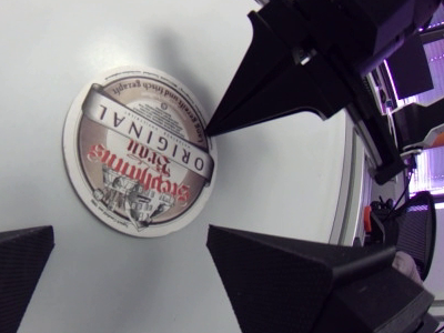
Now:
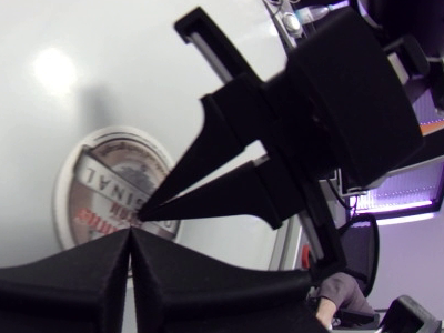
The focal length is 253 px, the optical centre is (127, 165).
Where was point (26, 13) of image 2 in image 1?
out of view
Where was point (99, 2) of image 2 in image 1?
out of view
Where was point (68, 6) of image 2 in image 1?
out of view
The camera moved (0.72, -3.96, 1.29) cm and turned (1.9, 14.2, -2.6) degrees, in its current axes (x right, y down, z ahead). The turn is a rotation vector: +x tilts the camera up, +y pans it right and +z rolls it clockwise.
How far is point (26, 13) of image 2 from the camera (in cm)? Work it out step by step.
Match in image 1: out of view, so can't triangulate
Depth ~ 12.5 cm
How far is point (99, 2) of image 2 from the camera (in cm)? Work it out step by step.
Match in image 1: out of view, so can't triangulate
Depth ~ 16.3 cm
